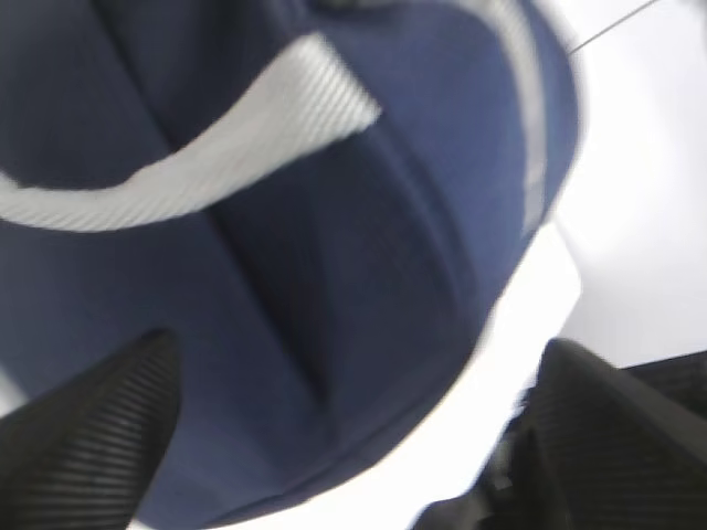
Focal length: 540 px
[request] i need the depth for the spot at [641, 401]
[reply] The depth is 9.1 cm.
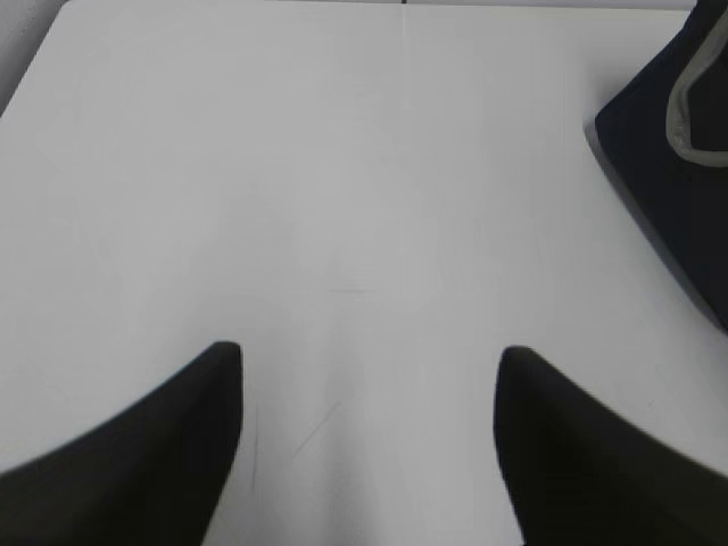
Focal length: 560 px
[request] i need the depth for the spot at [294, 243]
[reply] The depth is 37.4 cm.
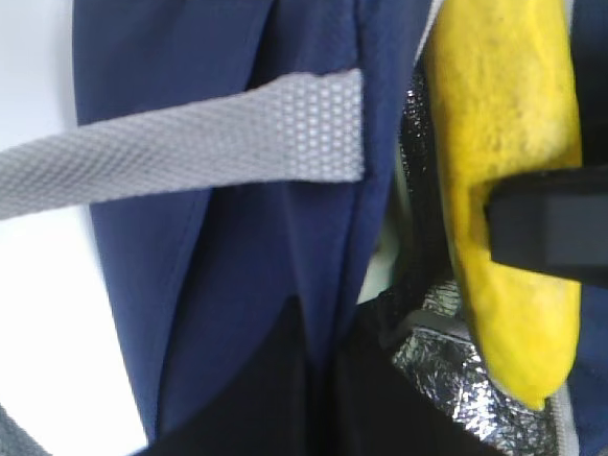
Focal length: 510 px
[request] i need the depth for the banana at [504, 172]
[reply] The depth is 13.5 cm.
